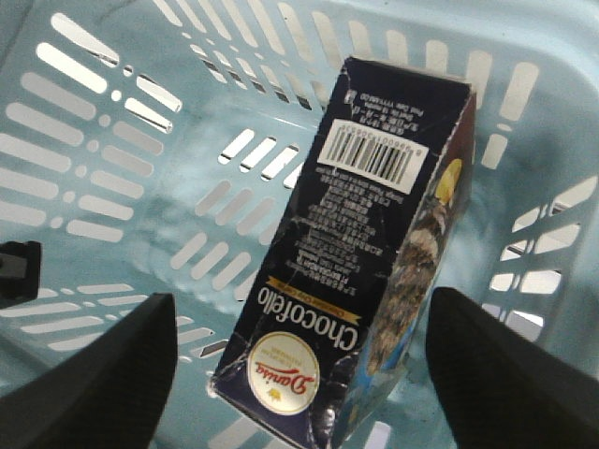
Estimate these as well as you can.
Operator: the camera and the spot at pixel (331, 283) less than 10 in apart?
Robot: yes
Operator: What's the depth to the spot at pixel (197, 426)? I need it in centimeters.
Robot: Around 18.0 cm.
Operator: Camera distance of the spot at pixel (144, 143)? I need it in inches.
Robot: Its depth is about 12.5 in.
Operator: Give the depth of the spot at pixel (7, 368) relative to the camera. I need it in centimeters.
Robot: That's 18.7 cm.
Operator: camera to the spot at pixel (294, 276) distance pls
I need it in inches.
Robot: Roughly 5.4 in.
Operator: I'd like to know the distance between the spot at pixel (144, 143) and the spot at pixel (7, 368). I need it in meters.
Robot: About 0.171 m, straight-line.
